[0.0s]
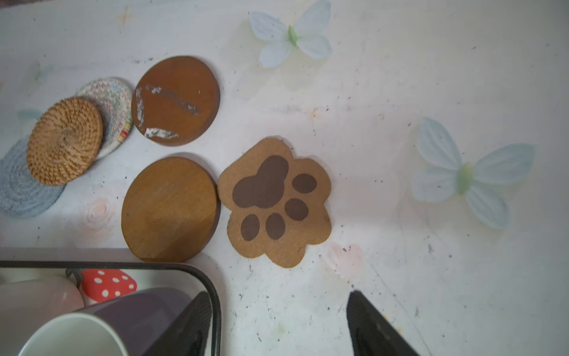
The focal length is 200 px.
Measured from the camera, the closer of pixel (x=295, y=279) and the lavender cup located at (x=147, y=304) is the lavender cup located at (x=147, y=304).
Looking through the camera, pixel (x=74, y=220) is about 0.239 m away.
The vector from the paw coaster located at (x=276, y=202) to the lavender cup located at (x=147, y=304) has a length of 0.133 m.
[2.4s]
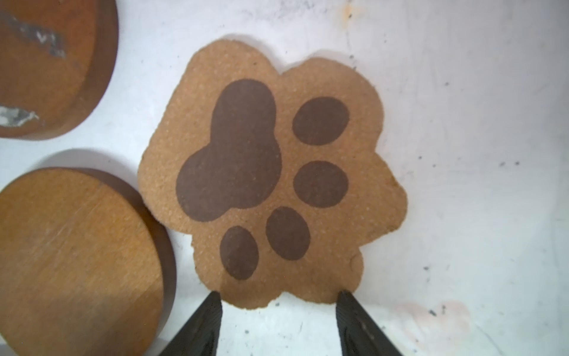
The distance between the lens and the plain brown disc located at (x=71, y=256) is 0.102 m.
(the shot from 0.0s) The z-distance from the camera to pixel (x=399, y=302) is 0.181 m.
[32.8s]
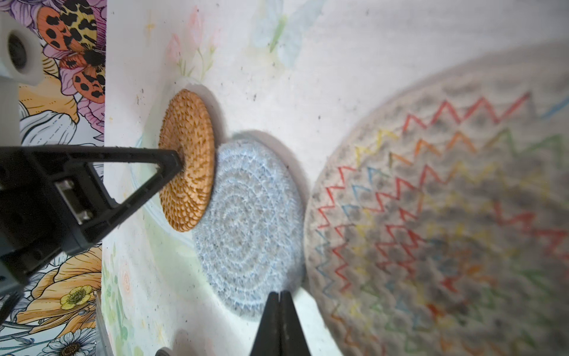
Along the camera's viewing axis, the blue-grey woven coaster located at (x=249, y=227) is 0.117 m out.
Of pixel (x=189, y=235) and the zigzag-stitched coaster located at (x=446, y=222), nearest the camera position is the zigzag-stitched coaster located at (x=446, y=222).
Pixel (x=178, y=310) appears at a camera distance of 0.202 m.
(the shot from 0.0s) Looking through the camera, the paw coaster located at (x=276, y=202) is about 0.207 m away.
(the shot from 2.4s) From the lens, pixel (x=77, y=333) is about 0.106 m away.
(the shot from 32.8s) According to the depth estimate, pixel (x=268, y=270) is 0.109 m from the camera.
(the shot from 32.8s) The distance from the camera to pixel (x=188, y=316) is 0.188 m.
